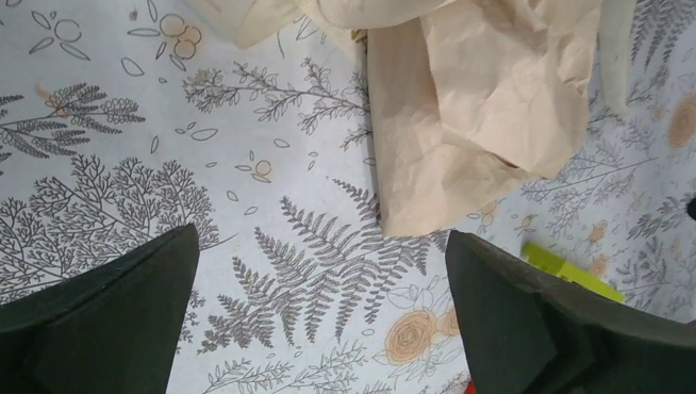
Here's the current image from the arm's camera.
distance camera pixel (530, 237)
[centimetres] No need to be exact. 33 centimetres
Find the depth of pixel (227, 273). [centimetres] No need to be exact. 22 centimetres
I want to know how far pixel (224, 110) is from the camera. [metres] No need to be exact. 0.19 metres
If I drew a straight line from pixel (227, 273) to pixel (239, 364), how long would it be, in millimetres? 57 millimetres
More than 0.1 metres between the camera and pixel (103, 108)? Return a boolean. True
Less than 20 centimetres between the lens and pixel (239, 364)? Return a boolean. False
